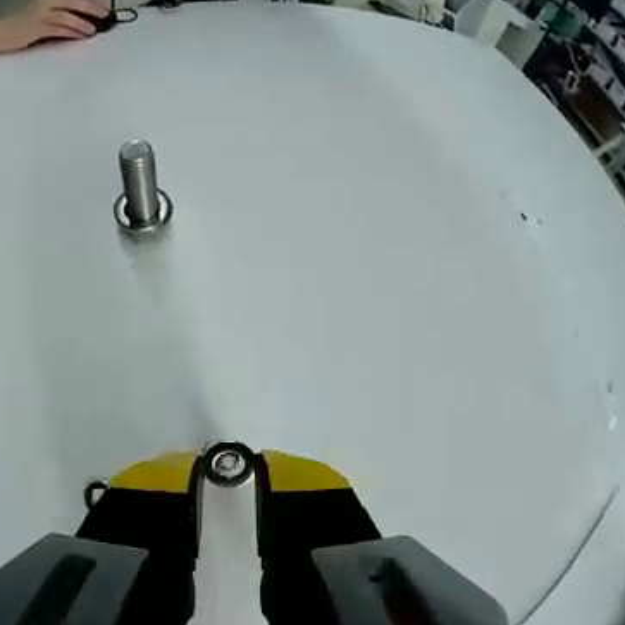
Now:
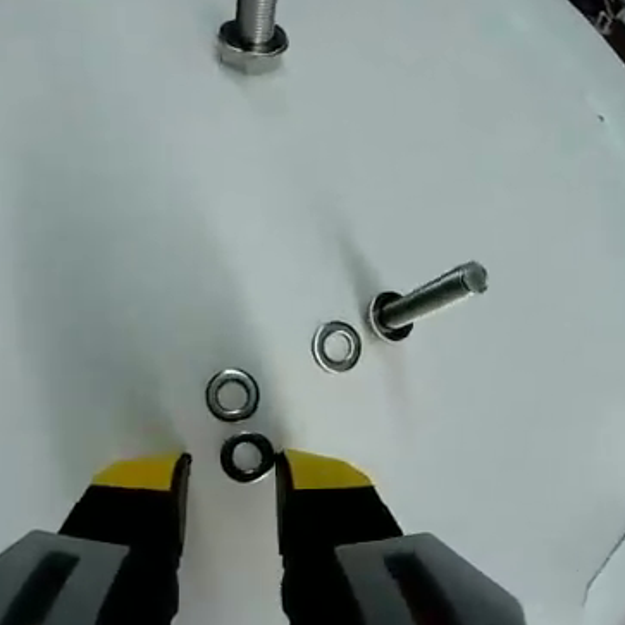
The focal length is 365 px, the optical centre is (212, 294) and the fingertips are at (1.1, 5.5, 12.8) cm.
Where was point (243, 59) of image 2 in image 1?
[133, 232]
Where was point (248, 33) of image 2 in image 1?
[137, 210]
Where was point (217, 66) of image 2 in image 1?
[116, 231]
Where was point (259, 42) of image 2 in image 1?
[145, 218]
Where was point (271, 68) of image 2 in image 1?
[159, 234]
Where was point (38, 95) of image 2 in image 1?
out of view
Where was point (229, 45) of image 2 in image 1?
[123, 216]
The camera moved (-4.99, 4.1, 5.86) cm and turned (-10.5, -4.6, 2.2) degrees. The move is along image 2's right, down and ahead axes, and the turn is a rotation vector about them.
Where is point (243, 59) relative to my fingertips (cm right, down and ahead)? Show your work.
Same point in image 1: (133, 232)
Lens distortion: too large to triangulate
Estimated depth: about 15.7 cm
Right of the camera: about 1.6 cm
Down from the camera: about -12.0 cm
Offset = (right, down, depth) - fingertips = (1.6, -12.0, 15.7) - (1.1, 5.5, 12.8) = (0.5, -17.5, 2.9) cm
Would the fingertips close on that exact spot? no
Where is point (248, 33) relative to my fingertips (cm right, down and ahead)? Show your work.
Same point in image 1: (137, 210)
Lens distortion: too large to triangulate
Estimated depth: about 14.7 cm
Right of the camera: about 1.8 cm
Down from the camera: about -13.0 cm
Offset = (right, down, depth) - fingertips = (1.8, -13.0, 14.7) - (1.1, 5.5, 12.8) = (0.7, -18.5, 1.9) cm
Would the fingertips close on that exact spot? no
